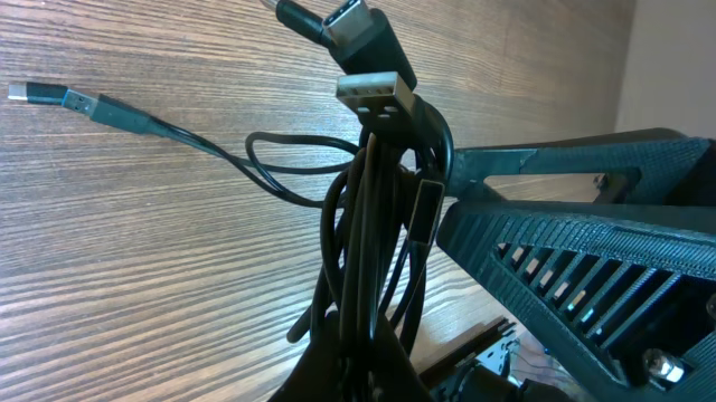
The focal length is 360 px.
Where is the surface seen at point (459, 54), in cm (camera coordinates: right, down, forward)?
(10.9, -16.1, 39.1)

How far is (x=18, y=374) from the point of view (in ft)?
0.66

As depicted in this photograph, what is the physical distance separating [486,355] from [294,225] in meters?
0.37

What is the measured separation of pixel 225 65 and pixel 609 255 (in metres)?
0.24

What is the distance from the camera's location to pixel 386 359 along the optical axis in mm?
67

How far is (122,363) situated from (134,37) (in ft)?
0.67

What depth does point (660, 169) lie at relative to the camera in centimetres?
11.8

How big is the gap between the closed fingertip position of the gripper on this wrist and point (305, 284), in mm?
229

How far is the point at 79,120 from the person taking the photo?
197mm

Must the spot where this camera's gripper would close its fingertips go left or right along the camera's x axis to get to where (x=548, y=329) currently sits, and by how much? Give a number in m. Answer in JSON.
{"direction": "right", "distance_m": 0.054}

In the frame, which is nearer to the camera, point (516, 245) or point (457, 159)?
point (516, 245)

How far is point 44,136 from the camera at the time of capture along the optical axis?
0.19m

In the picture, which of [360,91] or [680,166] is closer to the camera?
[360,91]

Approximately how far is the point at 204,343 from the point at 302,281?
0.09 meters

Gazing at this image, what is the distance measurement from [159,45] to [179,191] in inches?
3.53

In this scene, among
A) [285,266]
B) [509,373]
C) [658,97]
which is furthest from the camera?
[658,97]

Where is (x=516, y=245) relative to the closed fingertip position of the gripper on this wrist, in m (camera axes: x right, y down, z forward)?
(0.043, -0.022, 0.002)

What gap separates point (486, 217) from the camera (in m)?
0.10

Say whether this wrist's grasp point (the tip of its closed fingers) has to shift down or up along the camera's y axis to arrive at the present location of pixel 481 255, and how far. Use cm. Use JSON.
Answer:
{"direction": "up", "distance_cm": 1.9}

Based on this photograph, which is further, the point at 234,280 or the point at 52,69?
the point at 234,280

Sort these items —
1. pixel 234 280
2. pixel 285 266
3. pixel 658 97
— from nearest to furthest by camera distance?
pixel 234 280 < pixel 285 266 < pixel 658 97

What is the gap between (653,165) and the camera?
0.386 ft

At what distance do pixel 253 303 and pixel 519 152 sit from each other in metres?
0.23

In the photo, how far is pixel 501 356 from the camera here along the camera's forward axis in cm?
53.9

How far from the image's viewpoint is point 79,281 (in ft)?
0.69

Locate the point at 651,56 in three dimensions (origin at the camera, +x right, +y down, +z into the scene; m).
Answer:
(0.575, -0.287, 0.704)

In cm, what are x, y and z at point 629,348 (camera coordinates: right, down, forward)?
(7.2, 3.9, 9.6)
